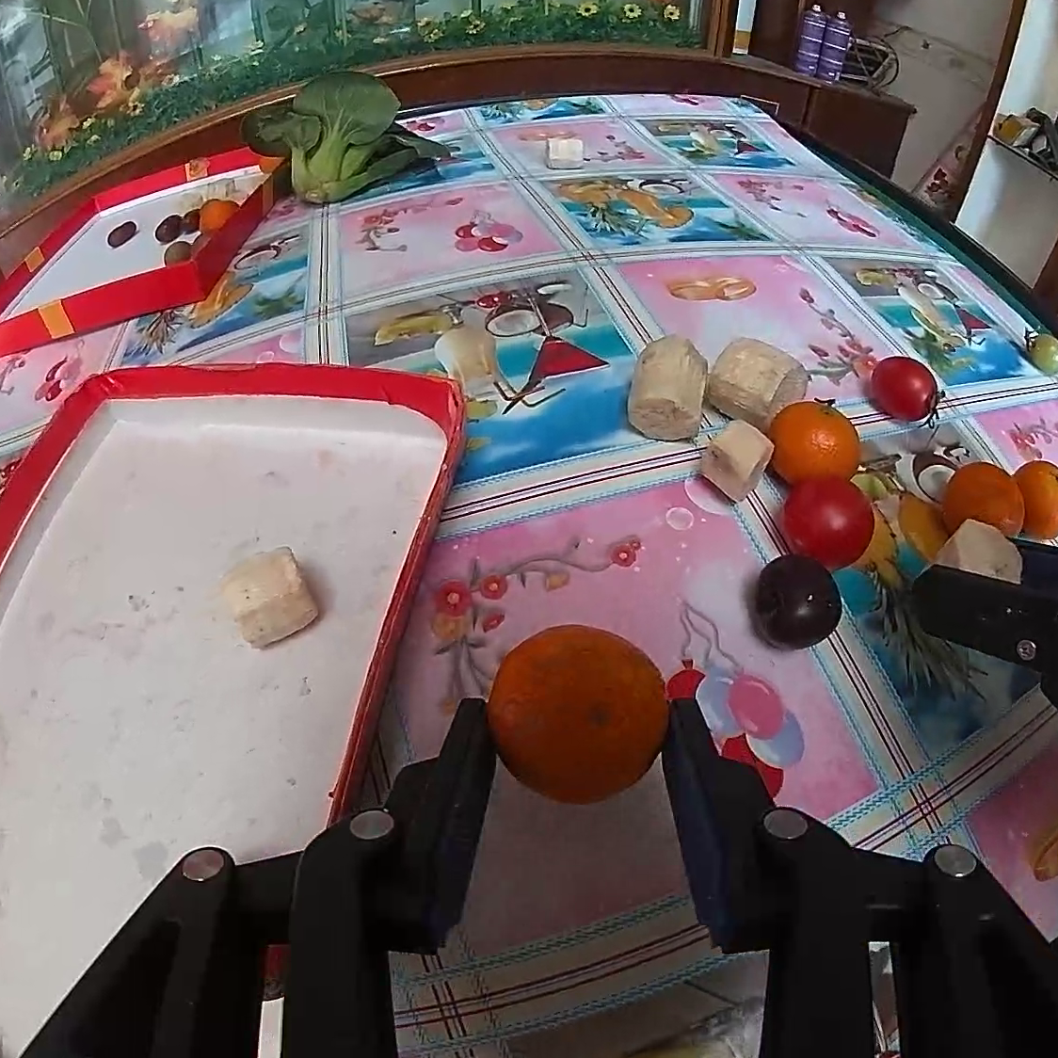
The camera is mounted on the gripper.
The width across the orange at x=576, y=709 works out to 1.4 in.
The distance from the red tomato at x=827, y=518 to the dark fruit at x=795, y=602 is 1.3 in.
